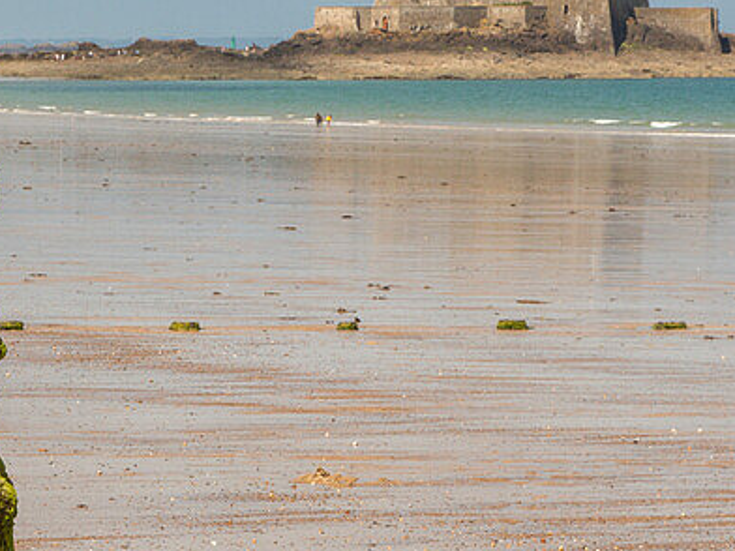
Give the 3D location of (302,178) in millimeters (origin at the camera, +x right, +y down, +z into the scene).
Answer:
(-1079, -1610, 66979)

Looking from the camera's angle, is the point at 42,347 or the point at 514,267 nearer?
the point at 42,347

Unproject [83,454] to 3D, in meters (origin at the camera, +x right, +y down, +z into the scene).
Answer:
(-1.28, 0.81, 18.16)

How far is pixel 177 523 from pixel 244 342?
1054 centimetres

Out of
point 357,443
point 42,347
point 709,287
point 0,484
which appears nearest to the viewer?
point 0,484

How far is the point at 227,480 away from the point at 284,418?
3121mm

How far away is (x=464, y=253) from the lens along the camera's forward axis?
131 feet

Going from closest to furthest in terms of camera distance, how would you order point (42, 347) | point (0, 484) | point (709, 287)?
point (0, 484), point (42, 347), point (709, 287)

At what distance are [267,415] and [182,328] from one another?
6.77 meters

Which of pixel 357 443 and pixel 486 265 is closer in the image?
pixel 357 443

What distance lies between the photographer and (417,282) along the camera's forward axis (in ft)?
113

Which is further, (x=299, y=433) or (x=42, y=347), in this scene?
(x=42, y=347)

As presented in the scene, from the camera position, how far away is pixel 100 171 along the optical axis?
226 ft

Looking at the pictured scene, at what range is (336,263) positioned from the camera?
37.6 m

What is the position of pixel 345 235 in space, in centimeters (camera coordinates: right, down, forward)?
(-24, -44, 4411)

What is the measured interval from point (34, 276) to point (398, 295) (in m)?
3.60

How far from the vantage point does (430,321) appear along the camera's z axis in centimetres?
2889

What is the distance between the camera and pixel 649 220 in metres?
50.0

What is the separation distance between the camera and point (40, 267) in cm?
3579

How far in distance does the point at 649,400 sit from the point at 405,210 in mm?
30099

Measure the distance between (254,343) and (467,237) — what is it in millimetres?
18137

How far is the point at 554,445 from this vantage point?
19.1 m

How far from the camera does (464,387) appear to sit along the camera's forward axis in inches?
890
